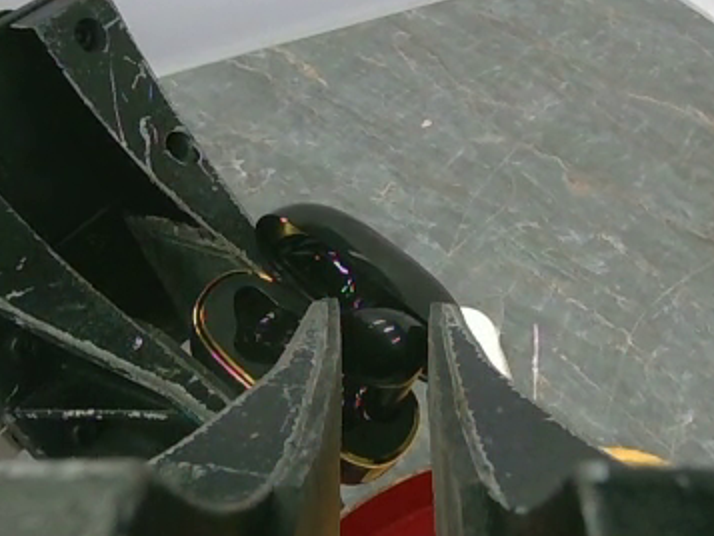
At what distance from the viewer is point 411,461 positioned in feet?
1.396

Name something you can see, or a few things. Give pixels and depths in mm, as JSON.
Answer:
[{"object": "tiny black earbud", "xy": [375, 349], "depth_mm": 144}]

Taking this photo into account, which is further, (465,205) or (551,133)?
(551,133)

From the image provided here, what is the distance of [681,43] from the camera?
68.9cm

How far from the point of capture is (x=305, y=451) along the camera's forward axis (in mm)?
84

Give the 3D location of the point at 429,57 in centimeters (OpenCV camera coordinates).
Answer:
(6.3, -18.4, 66.7)

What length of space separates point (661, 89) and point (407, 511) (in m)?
0.435

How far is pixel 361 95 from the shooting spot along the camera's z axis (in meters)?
0.629

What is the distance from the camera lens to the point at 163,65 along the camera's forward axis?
72.0cm

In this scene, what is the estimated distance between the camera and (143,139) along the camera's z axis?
18.4 centimetres

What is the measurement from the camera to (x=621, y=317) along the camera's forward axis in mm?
487

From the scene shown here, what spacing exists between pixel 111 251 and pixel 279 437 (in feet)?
0.431

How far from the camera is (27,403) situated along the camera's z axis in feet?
0.630

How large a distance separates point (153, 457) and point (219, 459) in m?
0.113

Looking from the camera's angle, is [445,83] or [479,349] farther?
[445,83]

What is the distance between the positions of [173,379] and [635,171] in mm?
488

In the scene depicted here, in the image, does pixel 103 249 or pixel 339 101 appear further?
pixel 339 101

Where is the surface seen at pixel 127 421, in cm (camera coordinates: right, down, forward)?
(-5.2, 3.4, 18.3)
